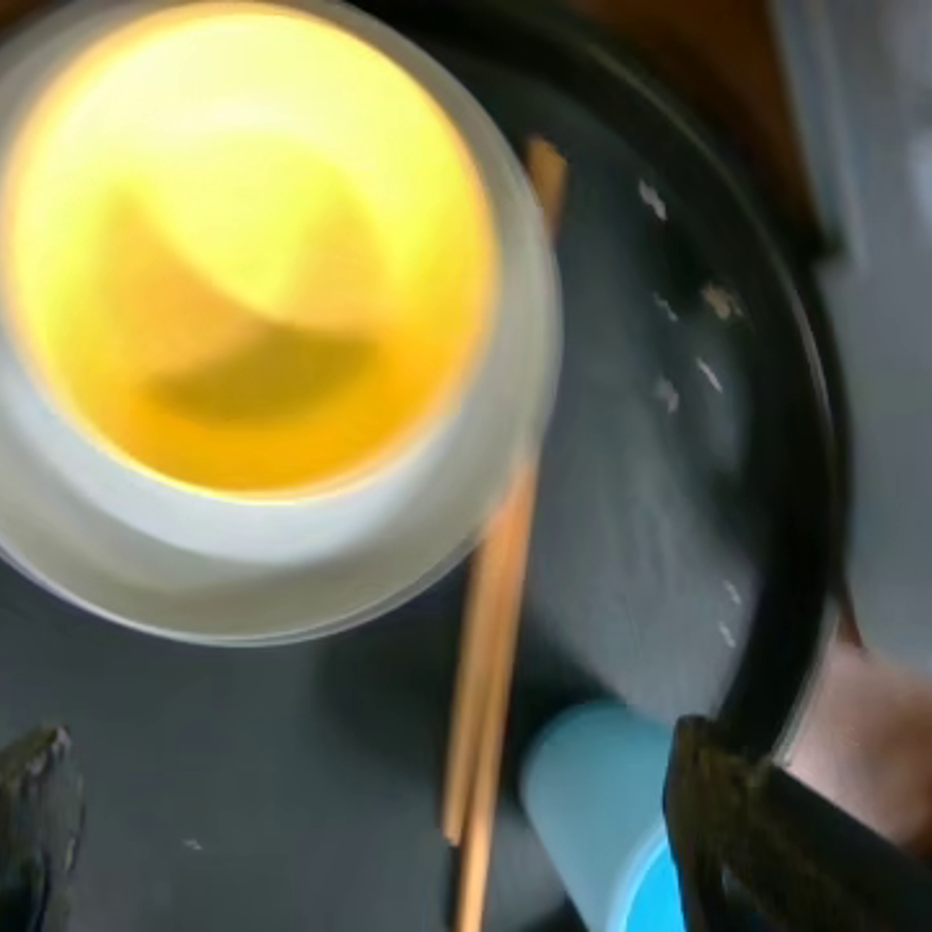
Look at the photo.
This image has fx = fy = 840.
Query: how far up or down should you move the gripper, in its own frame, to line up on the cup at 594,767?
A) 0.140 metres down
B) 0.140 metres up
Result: A
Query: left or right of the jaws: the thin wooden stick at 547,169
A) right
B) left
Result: A
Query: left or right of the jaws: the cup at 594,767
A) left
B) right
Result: B
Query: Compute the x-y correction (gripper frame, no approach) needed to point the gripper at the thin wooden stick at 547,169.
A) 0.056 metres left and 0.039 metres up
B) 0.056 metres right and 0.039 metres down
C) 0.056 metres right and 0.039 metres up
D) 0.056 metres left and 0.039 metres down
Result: C
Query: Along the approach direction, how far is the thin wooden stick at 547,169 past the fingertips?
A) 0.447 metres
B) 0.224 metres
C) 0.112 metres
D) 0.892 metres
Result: B
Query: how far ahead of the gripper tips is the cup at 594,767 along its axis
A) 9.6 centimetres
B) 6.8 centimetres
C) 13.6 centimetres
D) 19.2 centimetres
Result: C
